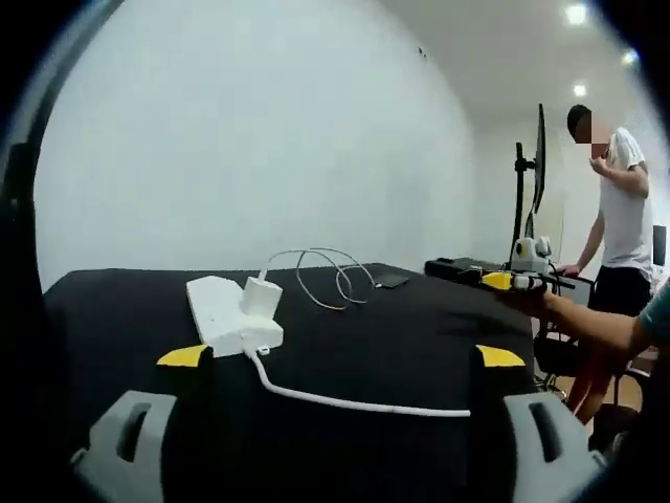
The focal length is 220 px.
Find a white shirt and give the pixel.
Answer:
[623, 210]

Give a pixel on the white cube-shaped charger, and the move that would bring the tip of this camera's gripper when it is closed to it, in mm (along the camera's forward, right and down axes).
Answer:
(261, 297), offset (140, -97, 7)

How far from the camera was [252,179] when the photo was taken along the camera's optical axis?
1.886 ft

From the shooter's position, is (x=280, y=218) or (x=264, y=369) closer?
(x=264, y=369)

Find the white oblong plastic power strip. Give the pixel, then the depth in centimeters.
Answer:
(220, 306), 26.8 centimeters

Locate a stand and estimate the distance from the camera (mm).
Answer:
(518,194), 799 mm

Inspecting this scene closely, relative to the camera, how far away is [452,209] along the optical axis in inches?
63.19

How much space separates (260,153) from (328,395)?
0.617 metres

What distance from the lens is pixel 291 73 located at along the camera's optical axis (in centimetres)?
56.0

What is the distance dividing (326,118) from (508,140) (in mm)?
2402

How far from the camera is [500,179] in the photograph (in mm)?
1931

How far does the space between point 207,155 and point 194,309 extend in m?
0.422

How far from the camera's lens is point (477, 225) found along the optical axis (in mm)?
2172

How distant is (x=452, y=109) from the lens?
1483 mm

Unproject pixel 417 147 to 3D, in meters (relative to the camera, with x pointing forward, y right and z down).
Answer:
(1.126, 0.451, -0.604)

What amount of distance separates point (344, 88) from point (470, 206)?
1814mm

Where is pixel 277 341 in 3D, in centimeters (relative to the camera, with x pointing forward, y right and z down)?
(25.7, -7.8, 11.3)

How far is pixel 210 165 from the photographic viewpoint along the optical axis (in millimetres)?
480

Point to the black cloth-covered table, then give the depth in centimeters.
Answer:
[408,341], 31.2 centimeters

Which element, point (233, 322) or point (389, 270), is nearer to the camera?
point (233, 322)

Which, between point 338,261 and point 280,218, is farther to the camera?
point 338,261

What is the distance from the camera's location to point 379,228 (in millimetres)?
997
